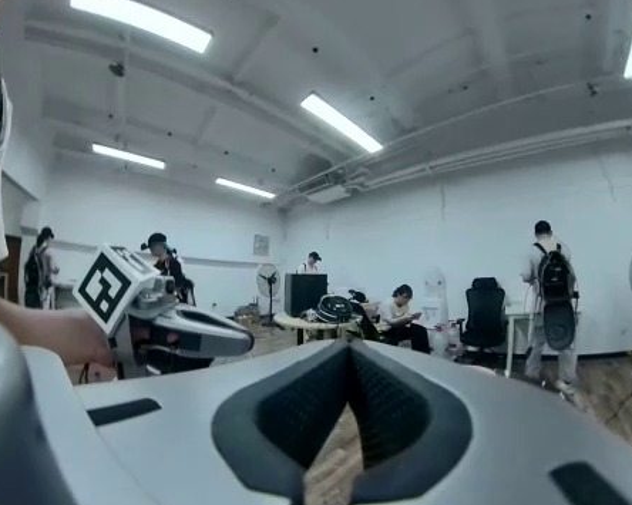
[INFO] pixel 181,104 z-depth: 2.63m
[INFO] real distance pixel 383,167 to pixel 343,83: 1.65m
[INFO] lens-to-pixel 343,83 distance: 2.29m
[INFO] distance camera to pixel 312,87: 2.40m
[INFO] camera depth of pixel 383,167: 3.53m
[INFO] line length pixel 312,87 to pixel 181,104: 1.99m
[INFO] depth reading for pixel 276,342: 3.58m
